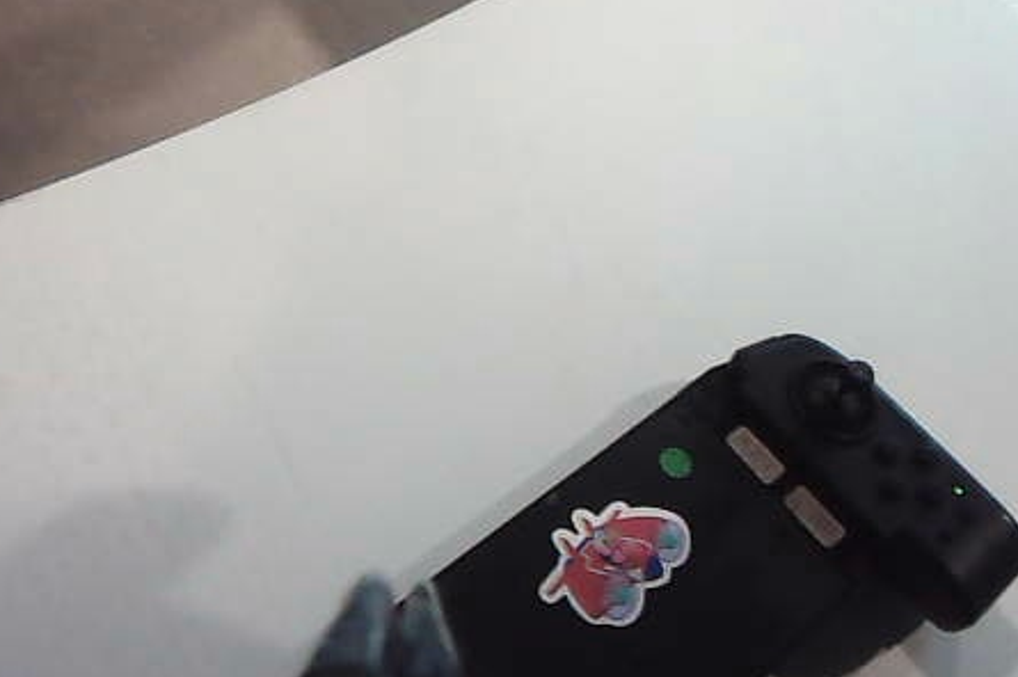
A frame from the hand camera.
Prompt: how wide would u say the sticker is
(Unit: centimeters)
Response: 3.6 cm

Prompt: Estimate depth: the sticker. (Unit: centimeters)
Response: 31.0 cm

